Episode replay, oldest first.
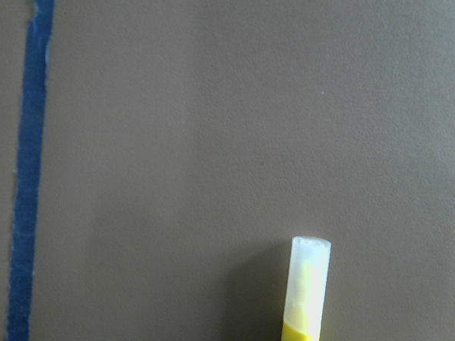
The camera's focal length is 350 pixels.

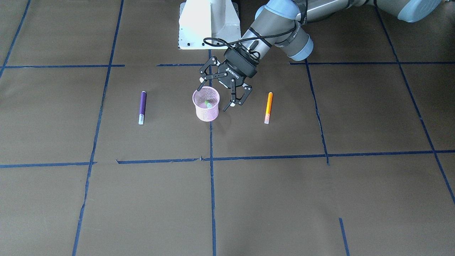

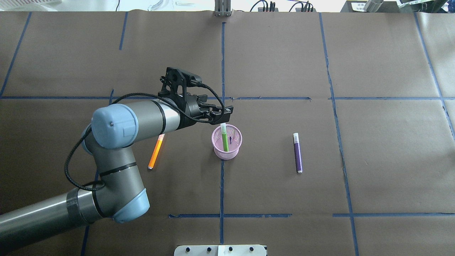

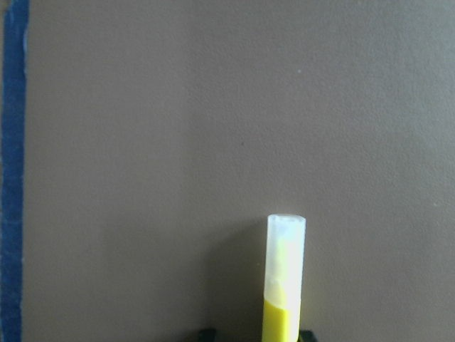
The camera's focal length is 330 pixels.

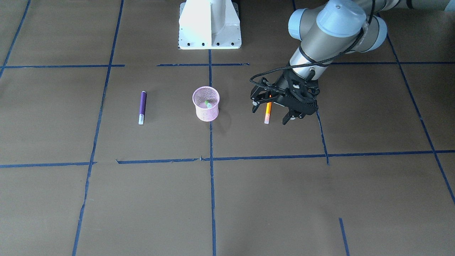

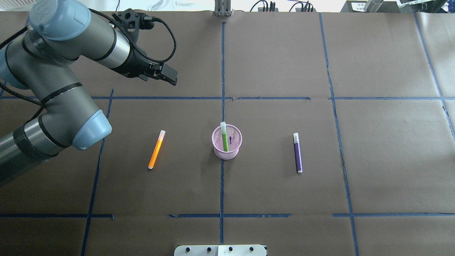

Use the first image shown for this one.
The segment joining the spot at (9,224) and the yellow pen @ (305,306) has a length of 5.0 inches.
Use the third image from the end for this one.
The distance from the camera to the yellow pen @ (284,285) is 5.3 inches.
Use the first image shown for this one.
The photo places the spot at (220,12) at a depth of 5.5 inches.
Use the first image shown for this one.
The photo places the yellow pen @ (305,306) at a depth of 5.5 inches.
